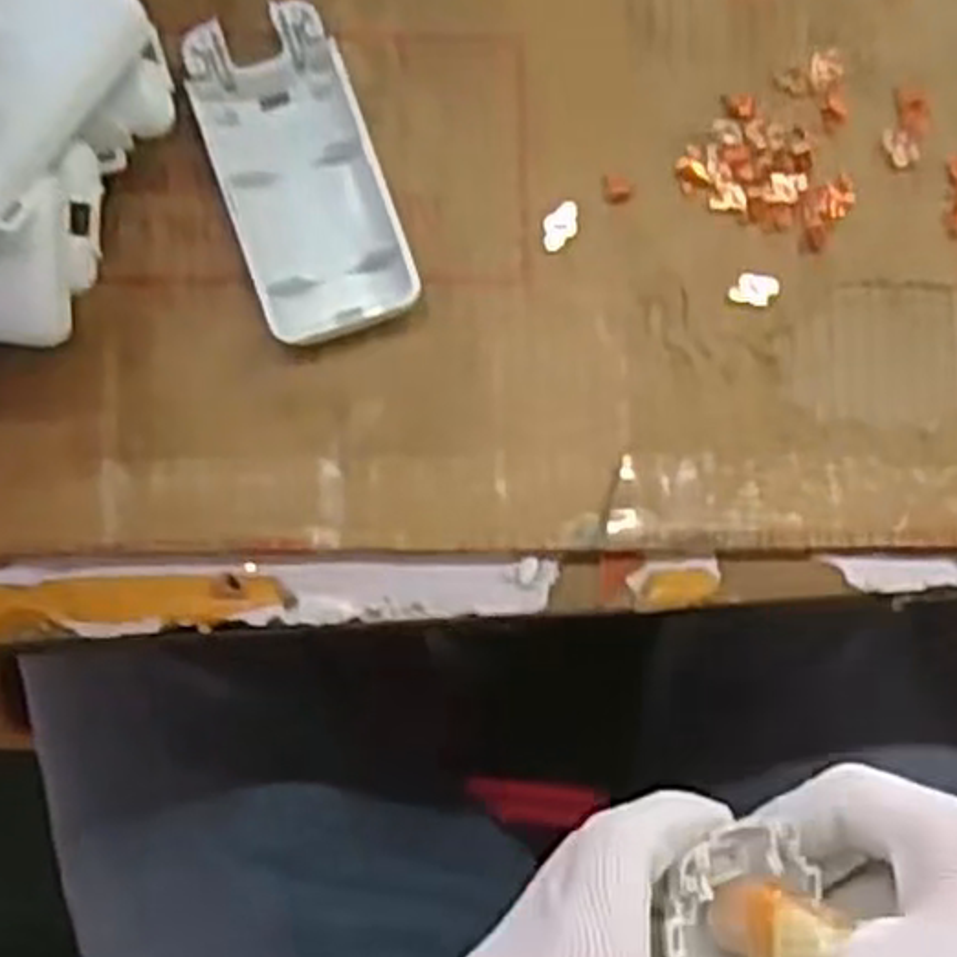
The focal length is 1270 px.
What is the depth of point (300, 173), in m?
0.372
